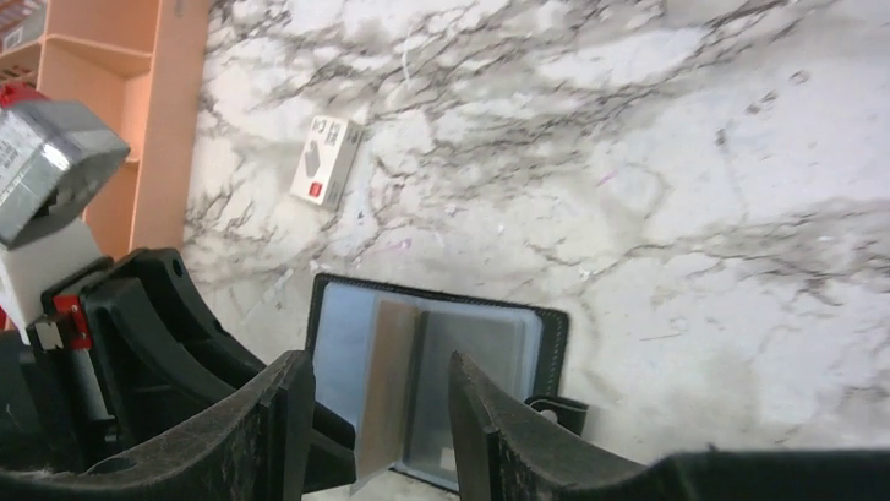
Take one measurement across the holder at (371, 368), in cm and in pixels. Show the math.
Physical size: about 10.0 cm
Opposite edges: (415, 475), (443, 292)
Size in the image = sqrt((443 - 415)^2 + (475 - 292)^2) = 185 px
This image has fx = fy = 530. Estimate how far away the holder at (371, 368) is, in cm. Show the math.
Depth = focal length * physical size / size in the image = 530 * 10.0 / 185 = 28.6 cm
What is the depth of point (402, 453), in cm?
29.0
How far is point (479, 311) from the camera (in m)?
0.27
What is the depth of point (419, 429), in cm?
28.4
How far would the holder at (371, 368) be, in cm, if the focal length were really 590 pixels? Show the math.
Depth = focal length * physical size / size in the image = 590 * 10.0 / 185 = 31.9 cm
